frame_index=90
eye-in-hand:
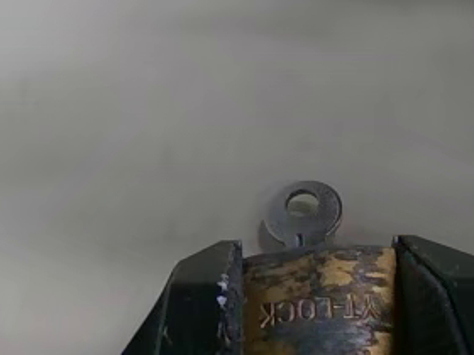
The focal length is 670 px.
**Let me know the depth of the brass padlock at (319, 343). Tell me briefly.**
I'd estimate 8.3 cm.

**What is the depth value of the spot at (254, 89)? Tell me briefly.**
About 12.8 cm.

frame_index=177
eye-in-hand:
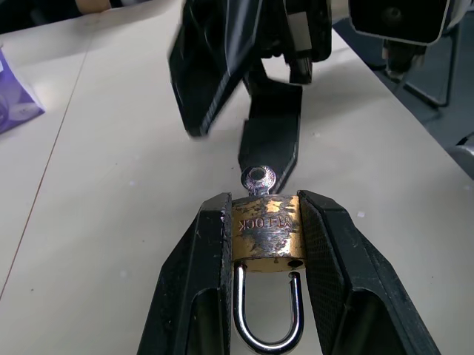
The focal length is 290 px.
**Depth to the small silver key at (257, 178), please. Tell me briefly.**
Depth: 10.7 cm.

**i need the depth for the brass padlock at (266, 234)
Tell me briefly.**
I'd estimate 8.8 cm.

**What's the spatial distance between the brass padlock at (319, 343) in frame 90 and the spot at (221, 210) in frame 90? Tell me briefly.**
It's about 3.4 cm.

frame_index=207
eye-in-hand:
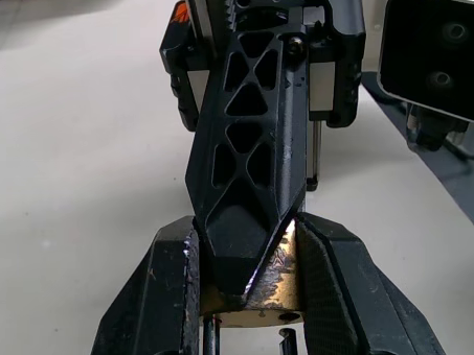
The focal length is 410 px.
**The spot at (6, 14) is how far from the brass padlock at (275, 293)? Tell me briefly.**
Around 63.4 cm, point to point.

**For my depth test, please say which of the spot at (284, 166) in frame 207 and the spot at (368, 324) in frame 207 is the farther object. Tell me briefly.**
The spot at (284, 166) in frame 207 is further.

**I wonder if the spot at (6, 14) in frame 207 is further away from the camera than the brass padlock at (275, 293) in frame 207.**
Yes

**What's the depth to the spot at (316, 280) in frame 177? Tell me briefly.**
Somewhere near 7.7 cm.

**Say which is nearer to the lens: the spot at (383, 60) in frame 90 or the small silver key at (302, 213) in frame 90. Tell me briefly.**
The small silver key at (302, 213) in frame 90 is nearer.

